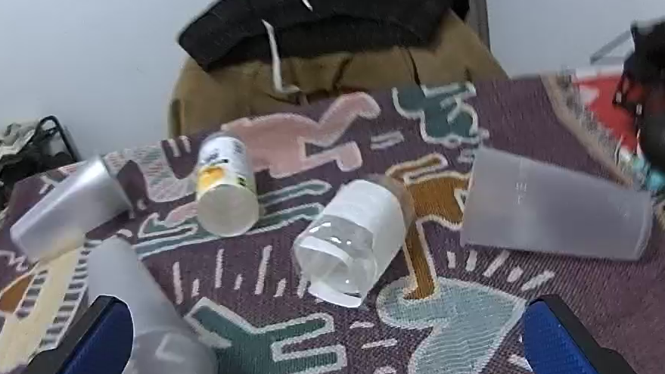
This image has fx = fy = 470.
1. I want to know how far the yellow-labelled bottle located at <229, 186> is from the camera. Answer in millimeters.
434 mm
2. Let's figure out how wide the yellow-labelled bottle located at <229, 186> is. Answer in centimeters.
5.9 cm
